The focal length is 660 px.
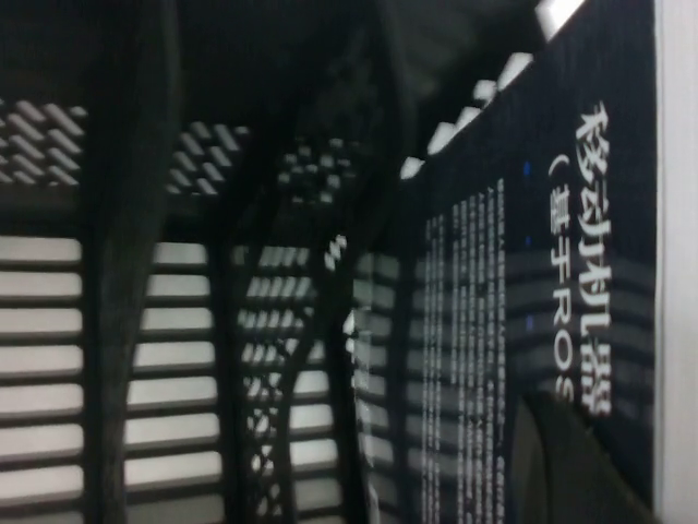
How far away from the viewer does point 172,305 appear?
1.494ft

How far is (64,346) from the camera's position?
41.9 centimetres

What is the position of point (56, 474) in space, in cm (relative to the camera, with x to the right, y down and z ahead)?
(-17.0, 12.0, 39.2)

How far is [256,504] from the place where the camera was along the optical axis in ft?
1.401

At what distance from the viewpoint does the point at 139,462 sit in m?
0.412

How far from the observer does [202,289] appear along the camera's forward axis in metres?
0.469

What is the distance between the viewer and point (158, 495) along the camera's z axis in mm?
411

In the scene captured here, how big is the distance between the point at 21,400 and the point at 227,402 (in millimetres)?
126

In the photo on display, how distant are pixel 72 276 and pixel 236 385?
0.130m

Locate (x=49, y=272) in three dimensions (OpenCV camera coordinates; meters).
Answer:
(-0.192, 0.001, 0.431)

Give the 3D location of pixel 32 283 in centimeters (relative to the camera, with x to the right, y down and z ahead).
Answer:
(-19.9, 0.8, 42.4)

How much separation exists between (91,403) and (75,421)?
14 millimetres

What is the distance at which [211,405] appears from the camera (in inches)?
17.54

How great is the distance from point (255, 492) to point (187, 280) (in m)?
0.152

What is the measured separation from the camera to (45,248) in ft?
1.421

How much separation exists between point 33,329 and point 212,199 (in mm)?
137

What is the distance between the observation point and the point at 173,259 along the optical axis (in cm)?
46.6

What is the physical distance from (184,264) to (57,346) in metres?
0.099
